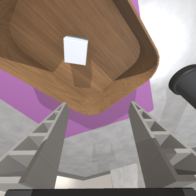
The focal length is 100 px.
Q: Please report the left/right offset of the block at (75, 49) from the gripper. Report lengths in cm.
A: That's 4.2 centimetres left.
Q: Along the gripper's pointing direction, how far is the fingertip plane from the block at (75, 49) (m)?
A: Roughly 0.126 metres ahead of the tips.
